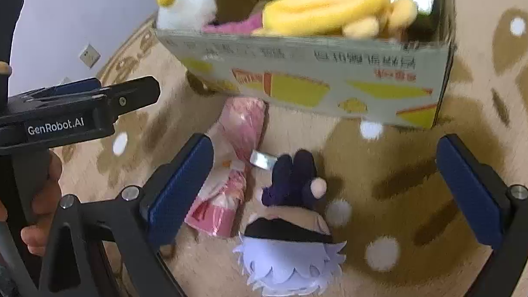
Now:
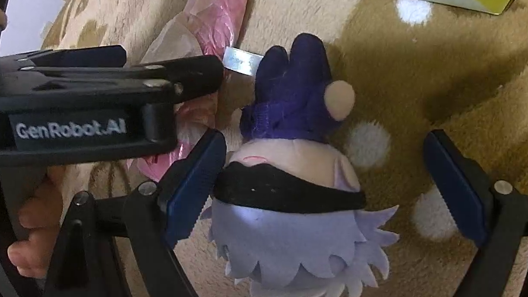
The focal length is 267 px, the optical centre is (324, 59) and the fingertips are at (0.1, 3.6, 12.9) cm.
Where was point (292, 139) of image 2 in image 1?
[292, 206]
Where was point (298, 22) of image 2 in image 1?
[297, 135]
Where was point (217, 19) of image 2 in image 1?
[245, 132]
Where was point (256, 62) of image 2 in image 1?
[272, 163]
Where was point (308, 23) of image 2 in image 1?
[304, 136]
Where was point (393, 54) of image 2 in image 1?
[356, 157]
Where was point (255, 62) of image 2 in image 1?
[271, 163]
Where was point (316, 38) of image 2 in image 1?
[308, 152]
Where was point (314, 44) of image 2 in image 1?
[307, 156]
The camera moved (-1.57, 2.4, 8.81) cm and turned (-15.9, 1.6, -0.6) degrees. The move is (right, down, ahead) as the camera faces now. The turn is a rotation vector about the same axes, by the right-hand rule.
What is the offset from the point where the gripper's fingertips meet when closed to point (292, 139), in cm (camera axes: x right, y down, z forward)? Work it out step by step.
Match in image 1: (292, 206)
Lens distortion: too large to triangulate
Depth ≈ 9.1 cm
Right of the camera = (x − centre x) × depth / focal length = (292 − 324) × 9.1 / 267 = -1.1 cm
Down from the camera = (y − centre y) × depth / focal length = (139 − 59) × 9.1 / 267 = 2.7 cm
From the fingertips = (right, down, depth) − fingertips = (-1.1, 2.7, 9.1) − (0.1, 3.6, 12.9) = (-1.2, -0.9, -3.8) cm
If I closed now, would that point be between the fingertips? maybe
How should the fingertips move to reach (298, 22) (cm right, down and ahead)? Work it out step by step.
Match in image 1: (297, 135)
Lens distortion: too large to triangulate
Depth ≈ 15.0 cm
Right of the camera = (x − centre x) × depth / focal length = (298 − 324) × 15.0 / 267 = -1.5 cm
Down from the camera = (y − centre y) × depth / focal length = (22 − 59) × 15.0 / 267 = -2.1 cm
From the fingertips = (right, down, depth) − fingertips = (-1.5, -2.1, 15.0) − (0.1, 3.6, 12.9) = (-1.6, -5.7, 2.1) cm
If I closed now, would that point be between the fingertips? no
